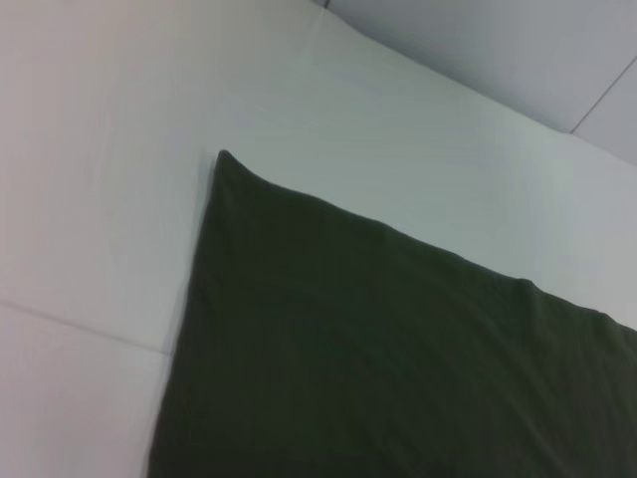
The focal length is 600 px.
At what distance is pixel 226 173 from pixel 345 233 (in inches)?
3.72

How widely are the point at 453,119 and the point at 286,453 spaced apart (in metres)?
0.49

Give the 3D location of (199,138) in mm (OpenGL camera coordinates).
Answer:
(-81, 75, -439)

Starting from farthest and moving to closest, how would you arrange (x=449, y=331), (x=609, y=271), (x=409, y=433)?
(x=609, y=271) > (x=449, y=331) > (x=409, y=433)

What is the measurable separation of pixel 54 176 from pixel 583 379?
380mm

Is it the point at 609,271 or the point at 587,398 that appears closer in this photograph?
the point at 587,398

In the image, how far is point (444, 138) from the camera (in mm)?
638

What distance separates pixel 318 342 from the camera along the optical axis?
348mm

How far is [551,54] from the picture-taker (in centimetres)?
76.5

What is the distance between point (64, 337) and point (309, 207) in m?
0.20

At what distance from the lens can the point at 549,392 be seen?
1.353 feet

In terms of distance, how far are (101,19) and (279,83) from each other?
0.517 ft

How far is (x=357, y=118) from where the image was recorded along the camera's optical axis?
582mm

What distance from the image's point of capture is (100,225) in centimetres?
33.8

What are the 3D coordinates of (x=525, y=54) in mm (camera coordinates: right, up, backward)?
(266, 236, -764)

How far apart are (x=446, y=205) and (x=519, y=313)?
4.72 inches

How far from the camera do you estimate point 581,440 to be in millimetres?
393

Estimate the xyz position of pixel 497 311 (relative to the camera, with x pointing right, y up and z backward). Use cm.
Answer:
(13.7, -5.1, -45.2)

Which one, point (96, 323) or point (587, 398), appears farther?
point (587, 398)

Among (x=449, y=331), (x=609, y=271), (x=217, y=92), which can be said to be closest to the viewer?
(x=449, y=331)

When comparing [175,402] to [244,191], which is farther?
[244,191]

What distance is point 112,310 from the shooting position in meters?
0.30

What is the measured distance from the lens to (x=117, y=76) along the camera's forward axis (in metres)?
0.45
